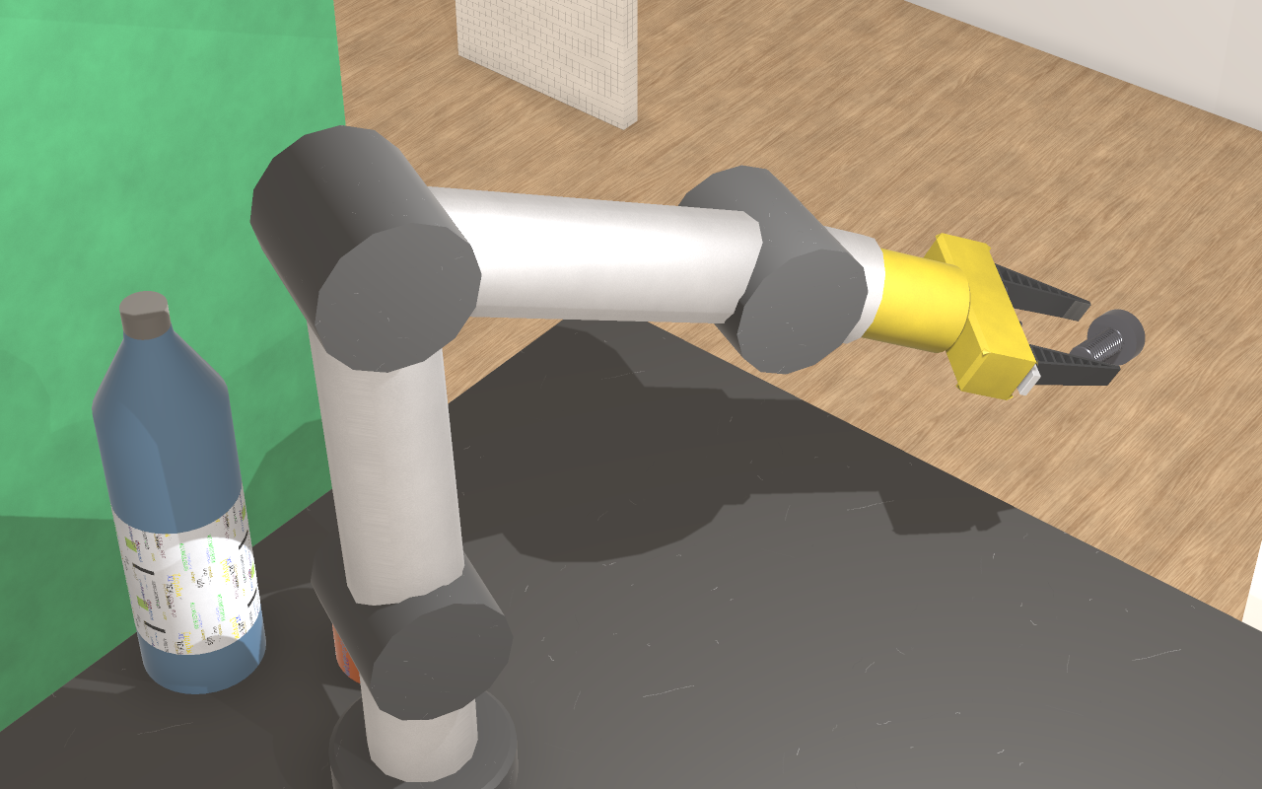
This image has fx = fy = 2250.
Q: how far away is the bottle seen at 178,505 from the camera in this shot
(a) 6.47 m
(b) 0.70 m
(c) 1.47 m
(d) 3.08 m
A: c
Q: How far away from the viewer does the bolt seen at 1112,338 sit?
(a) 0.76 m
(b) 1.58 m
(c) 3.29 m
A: b
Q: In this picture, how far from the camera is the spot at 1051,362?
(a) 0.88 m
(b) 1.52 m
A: b
